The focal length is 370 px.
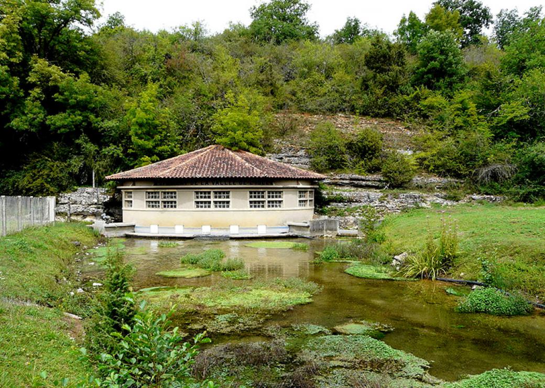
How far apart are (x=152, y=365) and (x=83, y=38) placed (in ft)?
97.3

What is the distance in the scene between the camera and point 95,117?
24.7 meters

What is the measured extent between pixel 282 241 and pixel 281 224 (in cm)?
276

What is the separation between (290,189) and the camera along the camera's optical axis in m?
20.0

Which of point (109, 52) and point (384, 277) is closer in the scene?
point (384, 277)

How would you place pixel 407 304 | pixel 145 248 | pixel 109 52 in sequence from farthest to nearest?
pixel 109 52 → pixel 145 248 → pixel 407 304

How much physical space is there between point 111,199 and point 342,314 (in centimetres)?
1925

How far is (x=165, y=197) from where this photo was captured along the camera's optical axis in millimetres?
19391

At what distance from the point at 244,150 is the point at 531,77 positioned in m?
19.6

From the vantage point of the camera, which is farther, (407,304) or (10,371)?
(407,304)

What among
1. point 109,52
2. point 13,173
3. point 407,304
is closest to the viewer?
point 407,304

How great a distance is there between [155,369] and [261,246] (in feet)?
42.2

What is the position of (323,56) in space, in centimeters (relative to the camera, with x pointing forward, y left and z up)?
(3441, -474, 1289)

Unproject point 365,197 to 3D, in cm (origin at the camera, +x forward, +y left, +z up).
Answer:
(2208, -559, -24)

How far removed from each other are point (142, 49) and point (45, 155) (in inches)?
535

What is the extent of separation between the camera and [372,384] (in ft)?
14.0

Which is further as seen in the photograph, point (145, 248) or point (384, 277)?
point (145, 248)

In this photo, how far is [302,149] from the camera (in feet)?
88.0

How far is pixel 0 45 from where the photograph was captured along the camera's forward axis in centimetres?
2083

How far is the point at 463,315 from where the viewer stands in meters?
6.90

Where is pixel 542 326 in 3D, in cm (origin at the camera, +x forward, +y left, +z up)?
(622, -457, -224)

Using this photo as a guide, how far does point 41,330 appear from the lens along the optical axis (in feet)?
15.5

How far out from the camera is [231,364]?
484 centimetres
